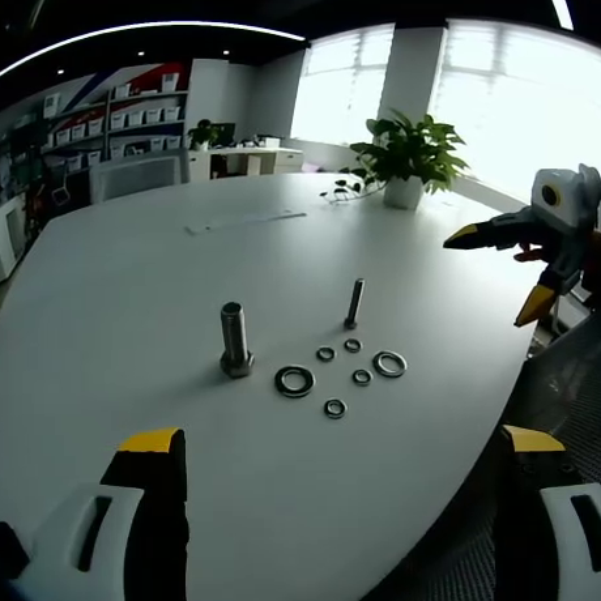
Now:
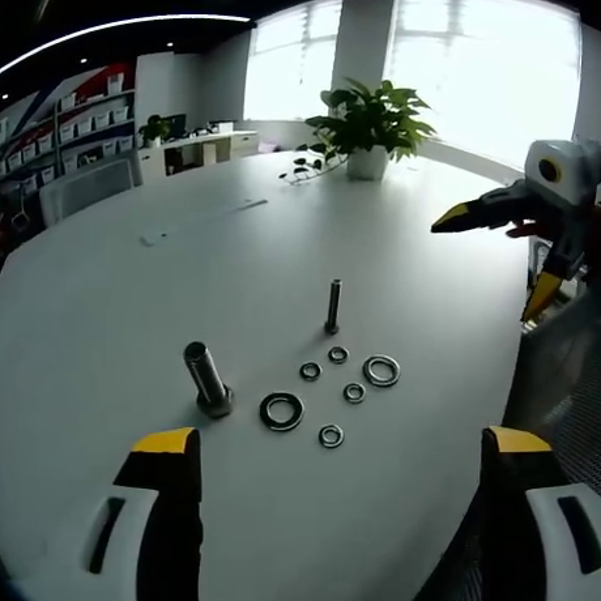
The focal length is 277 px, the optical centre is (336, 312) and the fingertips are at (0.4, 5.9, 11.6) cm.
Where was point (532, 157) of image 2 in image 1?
[537, 184]
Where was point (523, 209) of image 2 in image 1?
[529, 233]
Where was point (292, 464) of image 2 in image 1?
[297, 429]
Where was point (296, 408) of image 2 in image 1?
[308, 381]
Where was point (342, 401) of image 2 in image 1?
[351, 382]
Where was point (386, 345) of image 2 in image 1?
[396, 344]
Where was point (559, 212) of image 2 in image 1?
[561, 235]
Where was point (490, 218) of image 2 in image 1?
[498, 239]
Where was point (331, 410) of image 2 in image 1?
[339, 388]
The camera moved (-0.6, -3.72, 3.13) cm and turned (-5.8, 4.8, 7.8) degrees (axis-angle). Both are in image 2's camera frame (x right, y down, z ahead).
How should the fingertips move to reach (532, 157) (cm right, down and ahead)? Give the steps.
In image 1: (537, 184)
Lens distortion: too large to triangulate
Estimated depth ~ 15.5 cm
Right of the camera ~ 15.9 cm
Down from the camera ~ -12.6 cm
Offset = (right, down, depth) - fingertips = (15.9, -12.6, 15.5) - (0.4, 5.9, 11.6) = (15.5, -18.5, 3.9) cm
Is that point where the fingertips would close? no
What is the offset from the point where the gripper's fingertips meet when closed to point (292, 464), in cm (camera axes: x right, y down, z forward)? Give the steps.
In image 1: (297, 429)
Lens distortion: too large to triangulate
Estimated depth ~ 18.0 cm
Right of the camera ~ -3.3 cm
Down from the camera ~ 11.2 cm
Offset = (right, down, depth) - fingertips = (-3.3, 11.2, 18.0) - (0.4, 5.9, 11.6) = (-3.7, 5.3, 6.4) cm
Is that point where the fingertips would close? no
